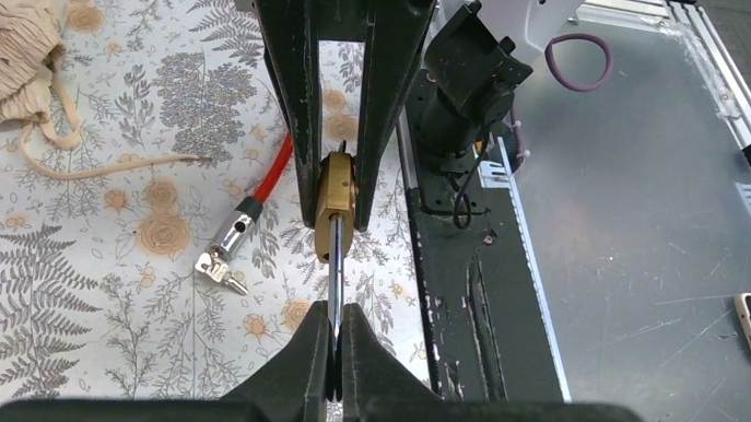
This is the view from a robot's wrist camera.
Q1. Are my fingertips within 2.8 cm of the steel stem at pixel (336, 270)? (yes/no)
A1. Yes.

